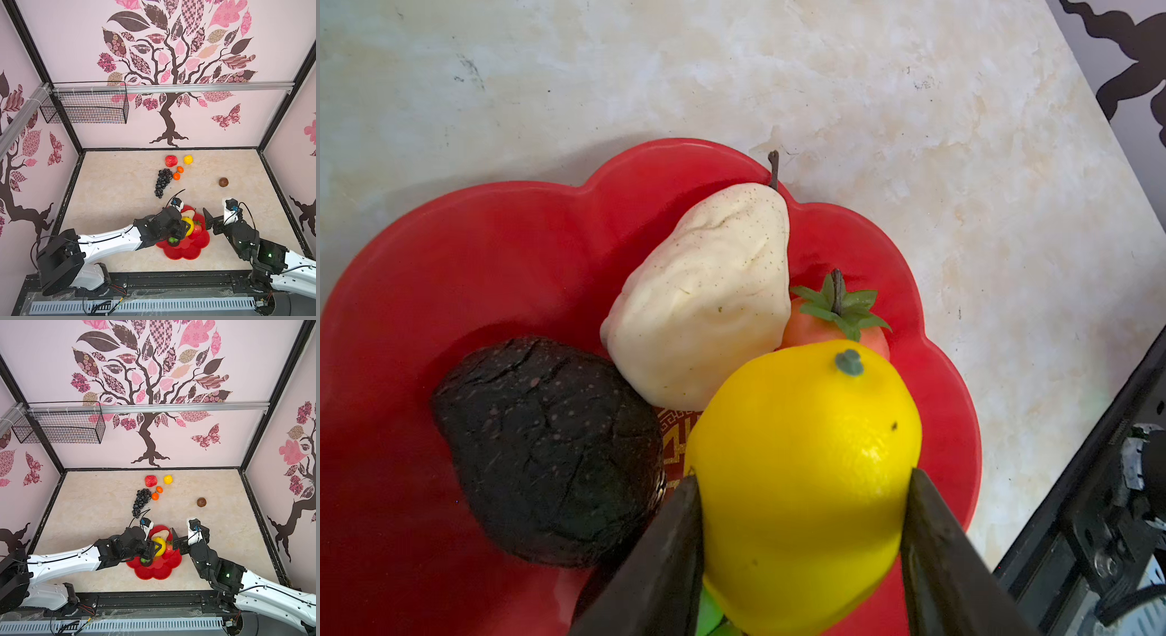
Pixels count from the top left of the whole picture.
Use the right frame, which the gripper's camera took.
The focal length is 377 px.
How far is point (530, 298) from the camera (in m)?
0.144
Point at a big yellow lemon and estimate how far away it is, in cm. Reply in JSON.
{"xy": [806, 458], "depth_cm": 7.9}
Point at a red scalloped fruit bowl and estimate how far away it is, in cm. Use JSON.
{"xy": [456, 266], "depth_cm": 12.5}
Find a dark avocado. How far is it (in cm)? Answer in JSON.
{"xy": [542, 445], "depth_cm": 11.3}
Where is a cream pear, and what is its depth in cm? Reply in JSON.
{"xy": [712, 294], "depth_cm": 13.0}
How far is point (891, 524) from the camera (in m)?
0.083
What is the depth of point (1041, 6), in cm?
42.6
